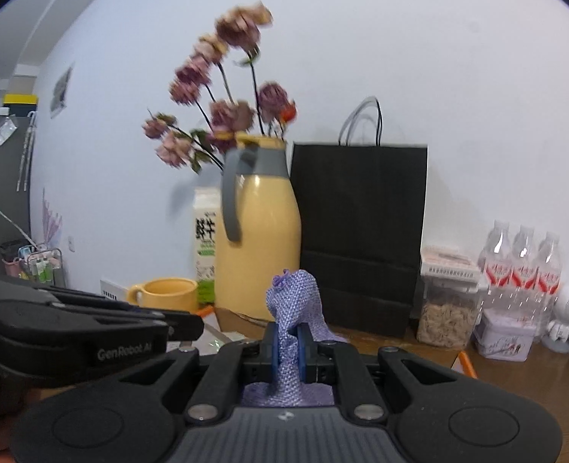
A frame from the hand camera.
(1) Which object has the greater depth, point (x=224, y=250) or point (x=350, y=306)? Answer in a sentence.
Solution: Seen from the camera, of point (x=224, y=250) and point (x=350, y=306) the further one is point (x=350, y=306).
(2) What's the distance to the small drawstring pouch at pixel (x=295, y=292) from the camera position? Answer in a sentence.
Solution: The depth of the small drawstring pouch at pixel (x=295, y=292) is 139 mm.
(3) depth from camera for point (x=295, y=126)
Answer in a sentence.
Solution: Point (x=295, y=126) has a depth from the camera of 615 mm.
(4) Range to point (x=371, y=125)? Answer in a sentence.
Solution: As far as I can tell, point (x=371, y=125) is 544 mm from the camera.
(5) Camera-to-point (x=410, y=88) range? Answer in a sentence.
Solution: Point (x=410, y=88) lies at roughly 493 mm from the camera.
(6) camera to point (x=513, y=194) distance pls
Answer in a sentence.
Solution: As far as I can tell, point (x=513, y=194) is 421 mm from the camera.
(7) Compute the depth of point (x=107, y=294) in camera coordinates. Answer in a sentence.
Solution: The image puts point (x=107, y=294) at a depth of 1063 mm.
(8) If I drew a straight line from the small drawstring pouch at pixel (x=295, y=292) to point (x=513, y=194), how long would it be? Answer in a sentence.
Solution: The actual distance between the small drawstring pouch at pixel (x=295, y=292) and point (x=513, y=194) is close to 540 mm.
